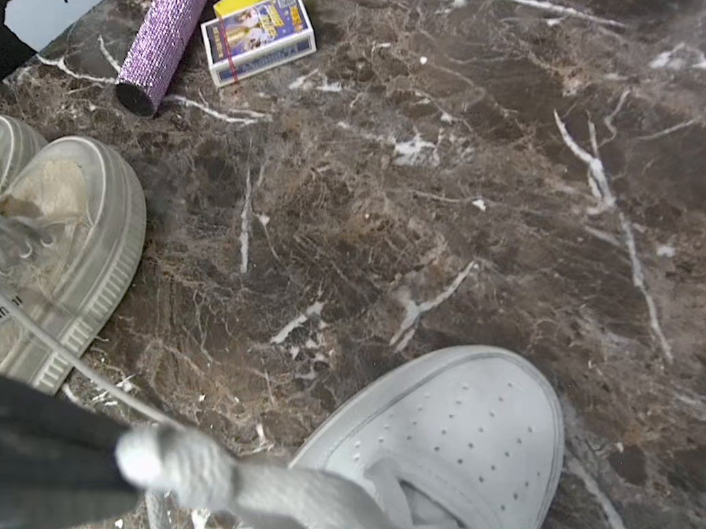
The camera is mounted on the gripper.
closest between the box at pixel (261, 37) and the shoe at pixel (448, 439) - the shoe
the box at pixel (261, 37) length - 9 centimetres
true distance the shoe at pixel (448, 439) to the box at pixel (261, 37) - 34 centimetres
